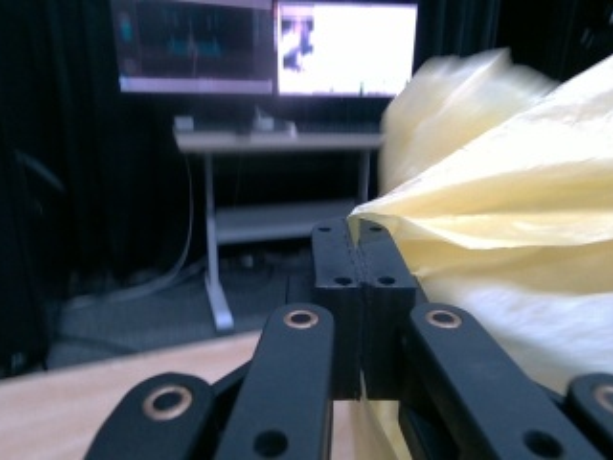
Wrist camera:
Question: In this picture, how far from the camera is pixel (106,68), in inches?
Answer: 67.8 in

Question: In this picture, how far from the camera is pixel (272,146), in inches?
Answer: 57.5 in

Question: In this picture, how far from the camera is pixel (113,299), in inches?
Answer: 72.4 in

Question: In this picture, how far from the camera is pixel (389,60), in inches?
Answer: 70.9 in

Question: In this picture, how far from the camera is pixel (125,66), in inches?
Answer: 60.5 in

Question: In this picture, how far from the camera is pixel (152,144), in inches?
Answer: 73.4 in

